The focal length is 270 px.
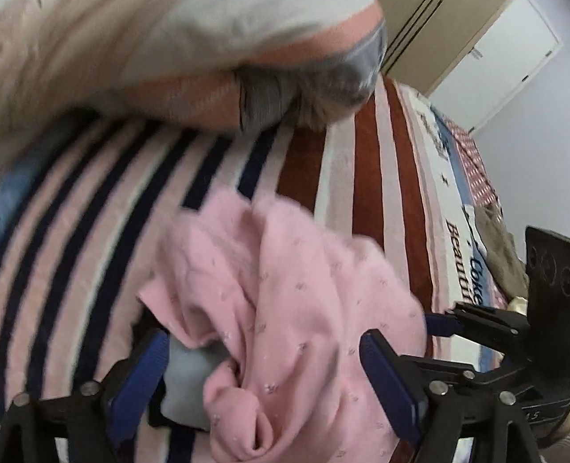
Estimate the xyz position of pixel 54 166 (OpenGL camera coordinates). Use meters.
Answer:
(-0.394, 0.127, -0.336)

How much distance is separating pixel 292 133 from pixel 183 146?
0.243 m

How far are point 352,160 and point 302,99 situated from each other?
0.756ft

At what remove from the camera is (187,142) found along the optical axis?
0.467 meters

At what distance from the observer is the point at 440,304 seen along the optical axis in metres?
0.492

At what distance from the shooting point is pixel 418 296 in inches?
18.96

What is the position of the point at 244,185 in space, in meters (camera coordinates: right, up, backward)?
(-0.070, 0.080, -0.467)

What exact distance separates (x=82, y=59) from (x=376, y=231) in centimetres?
55.9

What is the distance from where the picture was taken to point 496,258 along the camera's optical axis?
653 mm

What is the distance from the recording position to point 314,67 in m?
0.294

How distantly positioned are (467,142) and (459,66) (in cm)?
160.2

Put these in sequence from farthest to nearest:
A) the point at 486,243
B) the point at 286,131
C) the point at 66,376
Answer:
the point at 486,243
the point at 286,131
the point at 66,376

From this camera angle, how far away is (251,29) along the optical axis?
0.233 metres

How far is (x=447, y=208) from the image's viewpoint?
26.49 inches

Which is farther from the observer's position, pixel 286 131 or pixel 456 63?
pixel 456 63

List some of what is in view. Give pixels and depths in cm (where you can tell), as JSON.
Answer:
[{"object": "pale blue cloth", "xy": [187, 384]}, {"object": "striped bed cover", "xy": [89, 207], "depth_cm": 33.6}]

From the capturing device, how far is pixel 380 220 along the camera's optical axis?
0.545m

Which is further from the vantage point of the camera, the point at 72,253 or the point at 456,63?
the point at 456,63
